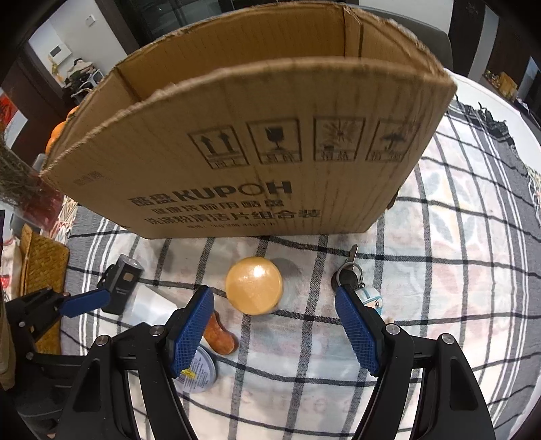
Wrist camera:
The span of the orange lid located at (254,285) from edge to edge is 4.0cm.
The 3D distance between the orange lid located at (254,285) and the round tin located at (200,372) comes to 9.5cm.
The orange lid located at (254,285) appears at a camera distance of 13.4cm.
